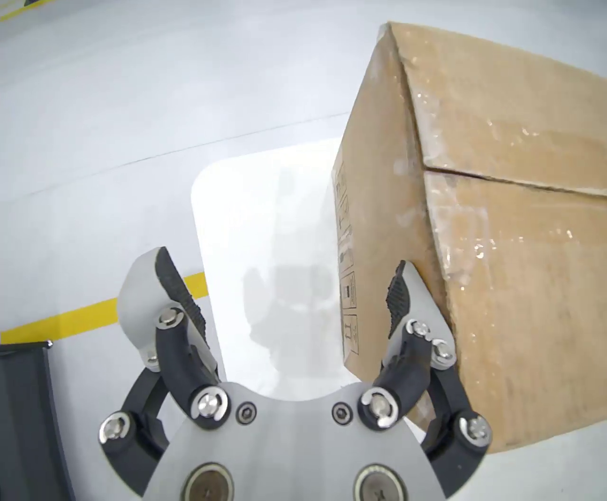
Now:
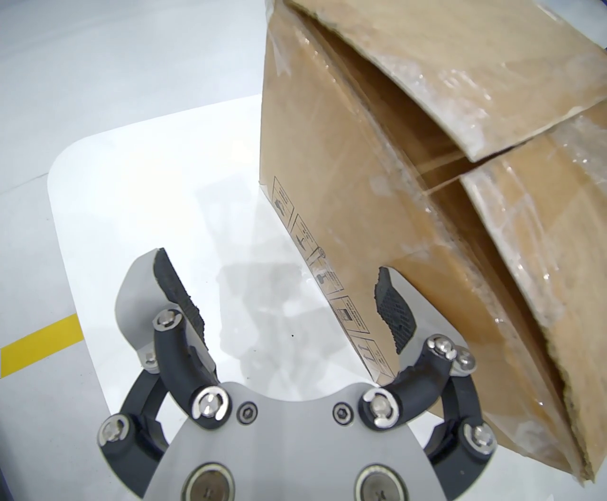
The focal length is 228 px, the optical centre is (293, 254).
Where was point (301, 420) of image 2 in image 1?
on the gripper
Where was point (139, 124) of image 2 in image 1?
[264, 152]
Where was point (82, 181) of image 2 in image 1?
[218, 198]
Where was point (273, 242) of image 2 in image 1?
hidden
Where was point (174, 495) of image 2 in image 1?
on the gripper
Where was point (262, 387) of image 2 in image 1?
hidden
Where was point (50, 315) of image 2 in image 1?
hidden
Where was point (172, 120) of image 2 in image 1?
[292, 151]
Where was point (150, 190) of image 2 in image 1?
[272, 213]
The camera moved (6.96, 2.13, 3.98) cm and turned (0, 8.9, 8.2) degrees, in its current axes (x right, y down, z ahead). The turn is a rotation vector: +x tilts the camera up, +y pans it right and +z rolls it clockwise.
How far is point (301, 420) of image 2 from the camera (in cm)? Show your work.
Match in image 1: it moves with the camera, so can't triangulate
Estimated depth ≈ 5.5 cm
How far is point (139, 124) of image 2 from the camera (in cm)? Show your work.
Match in image 1: (264, 152)
Lens distortion: too large to triangulate
Estimated depth ≈ 23.7 cm
